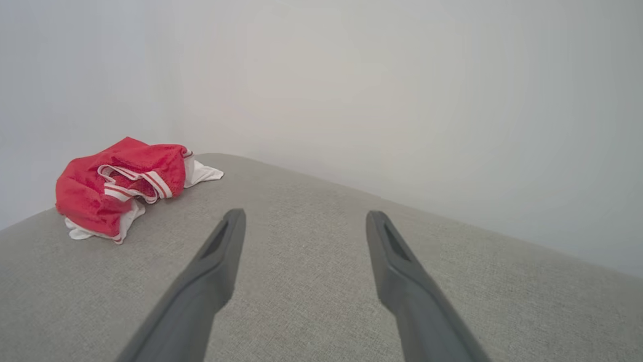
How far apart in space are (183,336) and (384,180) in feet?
1.867

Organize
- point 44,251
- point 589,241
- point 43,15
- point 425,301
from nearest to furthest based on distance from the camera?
1. point 425,301
2. point 44,251
3. point 589,241
4. point 43,15

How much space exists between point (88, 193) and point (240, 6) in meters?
0.481

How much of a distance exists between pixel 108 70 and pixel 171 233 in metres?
0.714

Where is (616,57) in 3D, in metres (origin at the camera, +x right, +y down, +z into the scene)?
(0.365, -0.153, 0.379)

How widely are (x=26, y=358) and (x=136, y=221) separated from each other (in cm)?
18.5

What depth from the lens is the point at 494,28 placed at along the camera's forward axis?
1.398 ft

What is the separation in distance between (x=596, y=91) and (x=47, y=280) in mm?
705

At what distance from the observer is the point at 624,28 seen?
0.364 meters

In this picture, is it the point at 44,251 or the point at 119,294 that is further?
the point at 44,251

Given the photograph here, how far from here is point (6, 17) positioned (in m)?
0.596

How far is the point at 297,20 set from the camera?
0.565m

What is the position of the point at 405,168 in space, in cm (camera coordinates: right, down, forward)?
(15.5, -2.4, 58.0)

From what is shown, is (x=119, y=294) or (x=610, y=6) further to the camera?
(x=610, y=6)

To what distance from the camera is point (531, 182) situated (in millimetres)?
487

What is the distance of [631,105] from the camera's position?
391mm

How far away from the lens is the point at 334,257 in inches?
13.42

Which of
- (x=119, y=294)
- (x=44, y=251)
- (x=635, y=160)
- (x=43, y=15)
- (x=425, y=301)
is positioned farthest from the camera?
(x=43, y=15)

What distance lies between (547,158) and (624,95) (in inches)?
4.57

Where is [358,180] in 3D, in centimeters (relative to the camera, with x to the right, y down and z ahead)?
(7.6, -0.3, 64.2)

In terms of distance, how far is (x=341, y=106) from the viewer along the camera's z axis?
0.592m

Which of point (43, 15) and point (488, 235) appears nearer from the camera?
point (488, 235)

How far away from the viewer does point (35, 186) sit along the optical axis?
2.456ft
